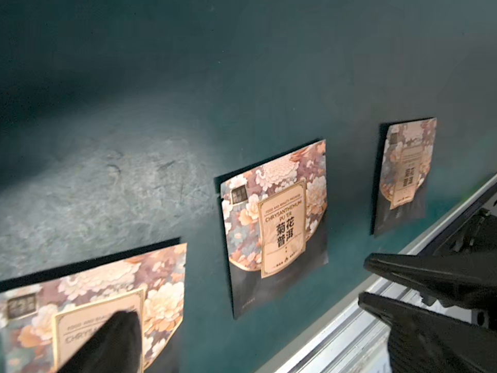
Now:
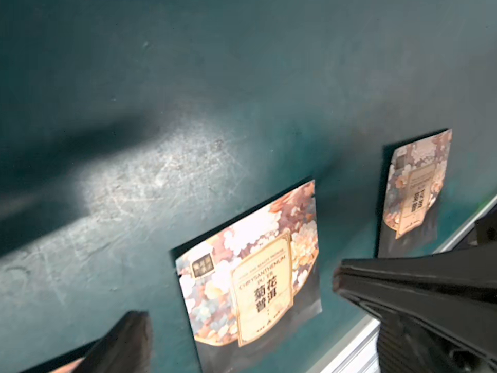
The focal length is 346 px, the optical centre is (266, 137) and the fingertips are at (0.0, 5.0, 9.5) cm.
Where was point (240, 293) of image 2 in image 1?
[265, 225]
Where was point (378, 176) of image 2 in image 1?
[375, 148]
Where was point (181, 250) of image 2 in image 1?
[224, 178]
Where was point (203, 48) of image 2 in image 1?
[246, 14]
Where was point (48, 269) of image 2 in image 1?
[132, 172]
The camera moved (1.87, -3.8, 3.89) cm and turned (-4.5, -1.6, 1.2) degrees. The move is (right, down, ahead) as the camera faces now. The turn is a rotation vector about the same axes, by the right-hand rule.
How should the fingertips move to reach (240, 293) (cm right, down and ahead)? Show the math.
Match in image 1: (265, 225)
Lens distortion: small
Corrected for the turn = (265, 225) rotated by (4.5, 1.6, -1.2) degrees = (276, 197)
Parallax in y = 197 - 293 = -96 px
Pixels from centre = 197 - 137 = 60 px
Depth = (focal length · move down - pixels from centre · move ahead) / parallax = (346 · (-3.8) - 60 · 3.89) / (-96) = (-1314.8 - 233.4) / (-96) = -1548.2 / (-96) = 16.1 cm
Right of the camera ≈ -1.2 cm
Down from the camera ≈ 6.8 cm
From the fingertips = (right, down, depth) - fingertips = (-1.2, 6.8, 16.1) - (0.0, 5.0, 9.5) = (-1.2, 1.8, 6.6) cm
Between the fingers? no
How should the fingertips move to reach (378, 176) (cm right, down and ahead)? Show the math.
Match in image 1: (375, 148)
Lens distortion: small
Corrected for the turn = (375, 148) rotated by (4.5, 1.6, -1.2) degrees = (386, 118)
Parallax in y = 118 - 176 = -58 px
Pixels from centre = 118 - 137 = -19 px
Depth = (focal length · move down - pixels from centre · move ahead) / parallax = (346 · (-3.8) - (-19) · 3.89) / (-58) = (-1314.8 - (-73.91)) / (-58) = -1240.89 / (-58) = 21.4 cm
Right of the camera = (x - centre x) · depth / focal length = (378 - 266) · 21.4 / 346 = 6.9 cm
Down from the camera = (y - centre y) · depth / focal length = (176 - 137) · 21.4 / 346 = 2.4 cm
From the fingertips = (right, down, depth) - fingertips = (6.9, 2.4, 21.4) - (0.0, 5.0, 9.5) = (6.9, -2.6, 11.9) cm
Between the fingers? no
